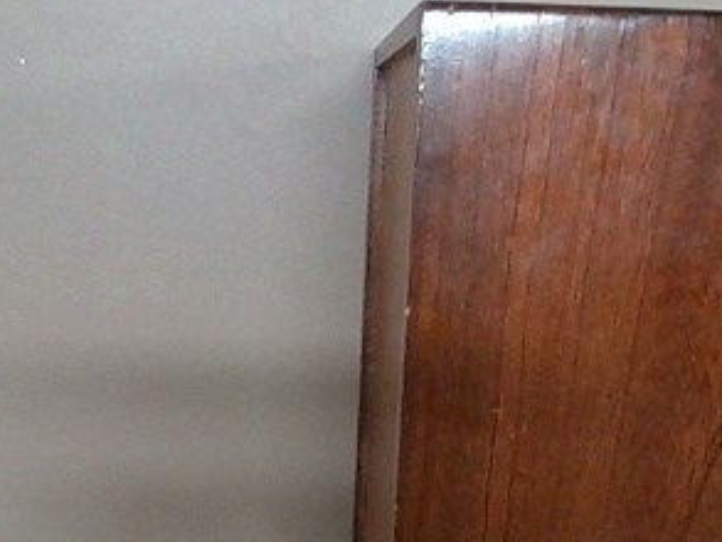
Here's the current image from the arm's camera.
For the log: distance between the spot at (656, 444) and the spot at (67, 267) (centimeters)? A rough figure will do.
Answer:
It comes to 35 centimeters.
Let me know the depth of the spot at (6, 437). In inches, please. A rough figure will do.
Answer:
I'd estimate 22 inches.
